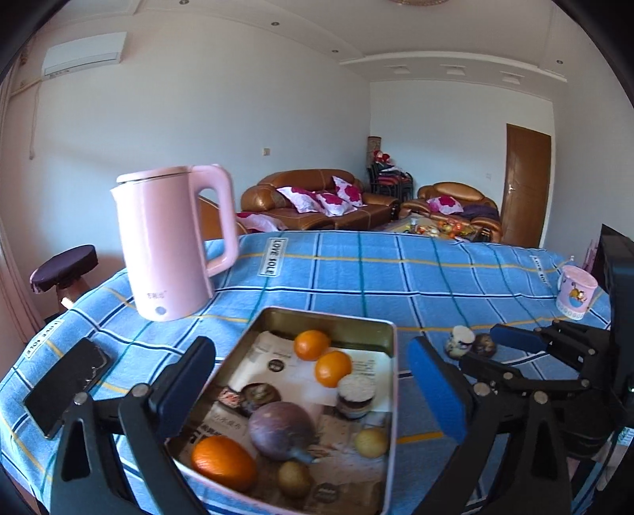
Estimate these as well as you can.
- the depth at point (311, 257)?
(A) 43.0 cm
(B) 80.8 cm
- A
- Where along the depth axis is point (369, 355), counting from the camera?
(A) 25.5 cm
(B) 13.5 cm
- A
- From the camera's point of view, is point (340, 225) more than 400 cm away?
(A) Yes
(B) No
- B
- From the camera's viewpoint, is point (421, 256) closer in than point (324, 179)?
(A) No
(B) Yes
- B
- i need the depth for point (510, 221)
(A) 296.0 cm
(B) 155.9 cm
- A
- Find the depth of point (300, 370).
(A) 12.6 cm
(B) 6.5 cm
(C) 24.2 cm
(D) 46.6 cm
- C
